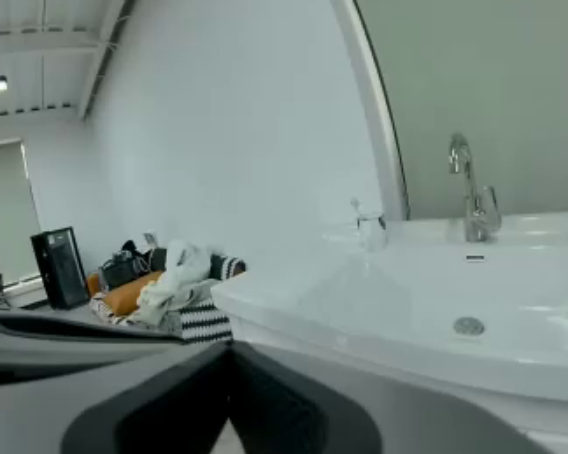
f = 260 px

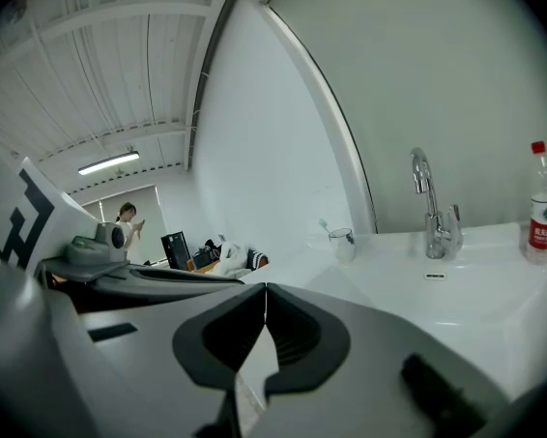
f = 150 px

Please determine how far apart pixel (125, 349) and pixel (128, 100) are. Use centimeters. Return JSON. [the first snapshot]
{"answer_cm": 248.0}
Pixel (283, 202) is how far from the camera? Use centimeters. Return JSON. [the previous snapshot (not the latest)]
{"answer_cm": 106.6}
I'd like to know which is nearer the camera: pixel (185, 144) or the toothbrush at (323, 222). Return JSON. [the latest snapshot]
{"answer": "toothbrush at (323, 222)"}
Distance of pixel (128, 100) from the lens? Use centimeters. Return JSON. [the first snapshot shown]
{"answer_cm": 188.2}
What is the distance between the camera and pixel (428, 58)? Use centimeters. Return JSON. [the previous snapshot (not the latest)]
{"answer_cm": 72.9}
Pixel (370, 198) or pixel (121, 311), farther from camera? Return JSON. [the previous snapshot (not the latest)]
{"answer": "pixel (121, 311)"}
